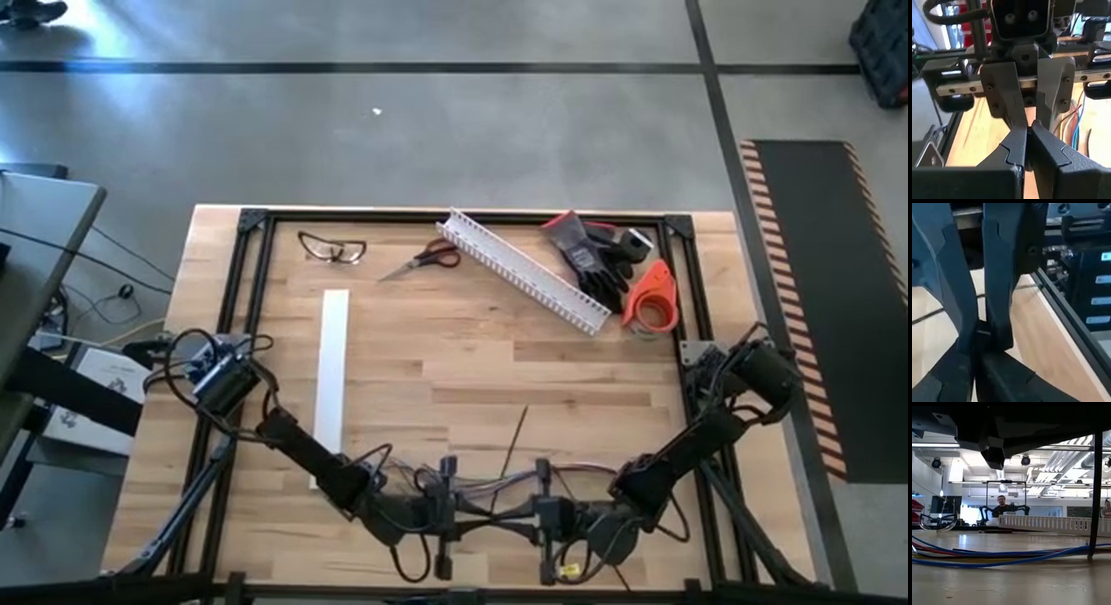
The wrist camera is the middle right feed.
how far away is the point at 993,313 from the camera in this shot
(Unit: centimeters) No need to be exact. Number only. Answer: 10
Estimate the distance from the camera to the point at 1068,316. (Unit: centimeters) No need to be exact. Number only. Answer: 32
how far away is the point at 1075,252 from the camera in this shot
(Unit: centimeters) No need to be exact. Number only. Answer: 52
From the camera's viewpoint, is the point at 993,211 closer in than the point at 1080,341? (yes/no) Answer: yes
Tell me: the point at 993,232 or the point at 1032,333, which is nearer the camera? Answer: point at 993,232
How far is the point at 1032,333 located from the point at 1075,252 in centimeters? No need to be exact. Number only. Answer: 27
